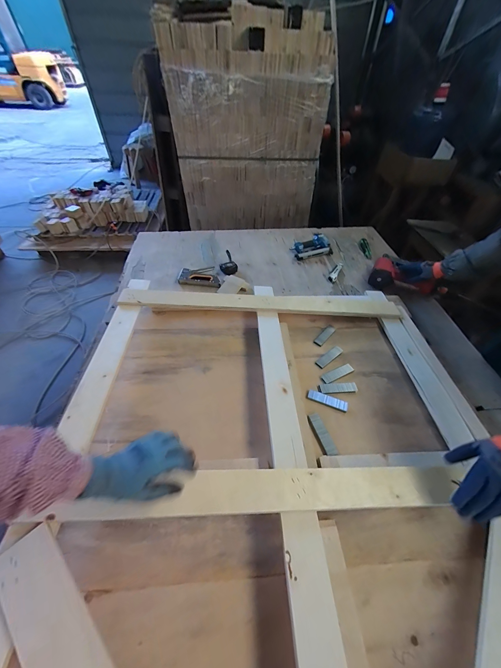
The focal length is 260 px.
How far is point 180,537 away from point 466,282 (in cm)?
193.2

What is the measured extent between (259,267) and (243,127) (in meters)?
1.102

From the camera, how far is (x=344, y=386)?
0.728 metres

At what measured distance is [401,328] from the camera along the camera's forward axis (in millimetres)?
867

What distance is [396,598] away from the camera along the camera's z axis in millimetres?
449

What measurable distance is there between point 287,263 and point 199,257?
412mm

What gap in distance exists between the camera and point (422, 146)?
5.777ft

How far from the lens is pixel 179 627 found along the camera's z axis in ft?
1.368

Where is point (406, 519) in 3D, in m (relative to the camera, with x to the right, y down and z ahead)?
(0.323, 0.384, 0.529)

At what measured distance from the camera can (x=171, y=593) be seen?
1.450 feet

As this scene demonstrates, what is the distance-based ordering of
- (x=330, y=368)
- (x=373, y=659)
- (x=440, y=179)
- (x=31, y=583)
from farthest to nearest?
(x=440, y=179) → (x=330, y=368) → (x=373, y=659) → (x=31, y=583)

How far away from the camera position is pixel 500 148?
1.718m

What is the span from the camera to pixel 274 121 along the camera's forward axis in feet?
5.279

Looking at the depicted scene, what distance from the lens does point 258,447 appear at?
0.608 metres

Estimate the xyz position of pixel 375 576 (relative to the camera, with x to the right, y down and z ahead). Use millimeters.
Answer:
(229, 447, 470)

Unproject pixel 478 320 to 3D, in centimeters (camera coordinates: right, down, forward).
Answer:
(140.8, -8.5, 157.9)

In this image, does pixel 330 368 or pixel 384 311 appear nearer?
pixel 330 368

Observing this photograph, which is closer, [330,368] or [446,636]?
[446,636]

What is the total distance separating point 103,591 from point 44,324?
1737mm

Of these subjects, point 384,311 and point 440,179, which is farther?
point 440,179

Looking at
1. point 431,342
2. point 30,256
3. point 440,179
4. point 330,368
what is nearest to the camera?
point 330,368

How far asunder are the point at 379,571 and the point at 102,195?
2773 mm

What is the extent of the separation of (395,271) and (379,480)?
0.854 meters
